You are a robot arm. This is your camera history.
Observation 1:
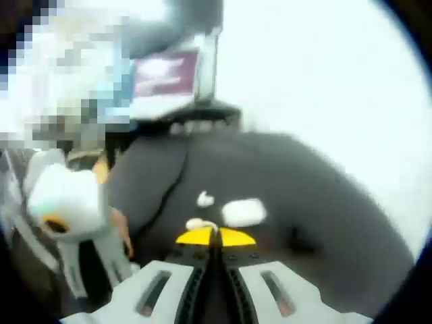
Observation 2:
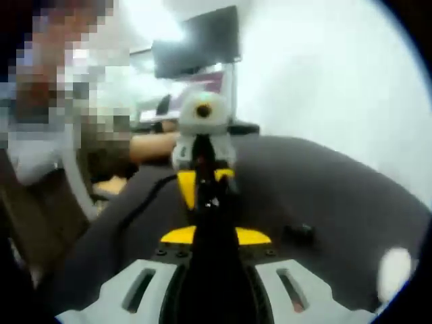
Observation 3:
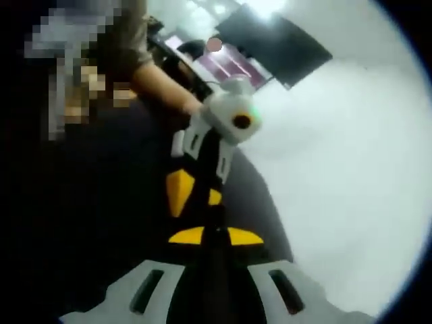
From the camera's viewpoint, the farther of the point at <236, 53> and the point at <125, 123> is the point at <236, 53>.
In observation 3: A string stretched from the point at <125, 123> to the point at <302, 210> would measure 70.4 centimetres.
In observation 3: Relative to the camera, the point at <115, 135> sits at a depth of 14.6 centimetres.
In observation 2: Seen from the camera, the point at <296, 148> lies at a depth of 47.6 centimetres.
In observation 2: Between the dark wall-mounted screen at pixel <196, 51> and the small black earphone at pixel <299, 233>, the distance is 93.2 centimetres.
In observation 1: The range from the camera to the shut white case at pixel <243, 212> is 21.1 centimetres.
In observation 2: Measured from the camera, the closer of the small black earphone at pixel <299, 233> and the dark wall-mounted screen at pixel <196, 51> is the small black earphone.
